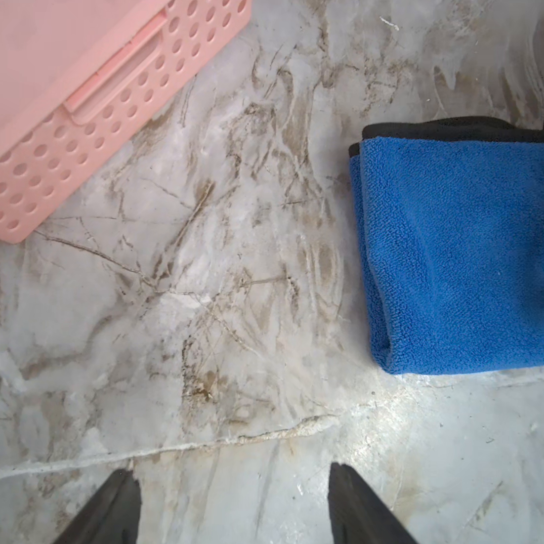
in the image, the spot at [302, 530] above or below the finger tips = Below.
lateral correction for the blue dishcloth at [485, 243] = Right.
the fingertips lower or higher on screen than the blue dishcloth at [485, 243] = Lower.
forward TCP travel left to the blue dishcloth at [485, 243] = 5.8 inches.
